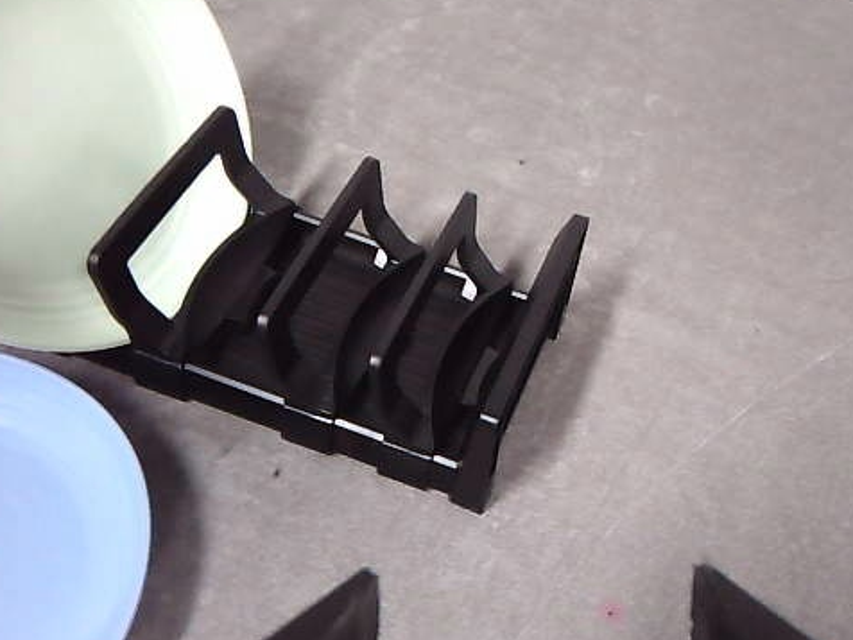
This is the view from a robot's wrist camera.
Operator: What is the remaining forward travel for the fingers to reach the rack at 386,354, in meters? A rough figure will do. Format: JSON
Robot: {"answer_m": 0.19}
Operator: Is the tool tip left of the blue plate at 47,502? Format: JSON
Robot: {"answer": false}
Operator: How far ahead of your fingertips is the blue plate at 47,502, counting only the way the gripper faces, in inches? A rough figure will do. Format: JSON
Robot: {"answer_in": 7}
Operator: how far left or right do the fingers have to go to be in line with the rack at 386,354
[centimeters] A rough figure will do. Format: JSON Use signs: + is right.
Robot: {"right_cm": -6}
